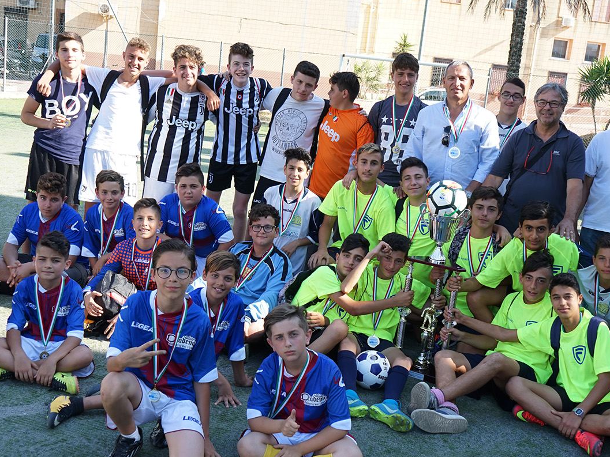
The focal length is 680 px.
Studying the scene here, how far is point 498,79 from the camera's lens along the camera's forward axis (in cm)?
3104

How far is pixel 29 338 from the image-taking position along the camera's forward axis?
156 inches

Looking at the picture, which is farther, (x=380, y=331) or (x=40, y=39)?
(x=40, y=39)

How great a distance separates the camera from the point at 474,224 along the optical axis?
15.2 feet

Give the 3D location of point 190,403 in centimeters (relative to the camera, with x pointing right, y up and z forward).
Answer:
(-55, -85, 325)

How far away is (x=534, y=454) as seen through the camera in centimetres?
353

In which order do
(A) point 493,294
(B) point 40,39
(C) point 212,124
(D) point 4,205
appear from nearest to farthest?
(A) point 493,294, (D) point 4,205, (C) point 212,124, (B) point 40,39

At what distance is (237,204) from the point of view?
20.0ft

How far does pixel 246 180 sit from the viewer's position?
19.8 feet

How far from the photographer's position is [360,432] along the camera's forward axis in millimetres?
3600

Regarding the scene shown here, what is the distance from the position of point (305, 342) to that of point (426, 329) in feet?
4.64

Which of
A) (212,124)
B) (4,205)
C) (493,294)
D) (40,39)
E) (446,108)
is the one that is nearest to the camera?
(493,294)

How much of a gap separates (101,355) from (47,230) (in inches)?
43.6

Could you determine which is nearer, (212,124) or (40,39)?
(212,124)

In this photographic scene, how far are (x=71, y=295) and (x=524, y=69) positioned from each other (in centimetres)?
3178

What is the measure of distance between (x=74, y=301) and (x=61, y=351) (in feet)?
1.03

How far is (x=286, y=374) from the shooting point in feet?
10.2

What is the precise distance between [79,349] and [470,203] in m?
2.80

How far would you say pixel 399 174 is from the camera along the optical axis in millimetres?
5648

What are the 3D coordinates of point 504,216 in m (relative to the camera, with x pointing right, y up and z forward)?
(1.47, 0.08, 4.99)

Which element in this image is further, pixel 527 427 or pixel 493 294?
pixel 493 294

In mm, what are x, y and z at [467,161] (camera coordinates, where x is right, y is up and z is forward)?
(1280, 526, 5339)

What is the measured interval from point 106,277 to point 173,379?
1487 millimetres
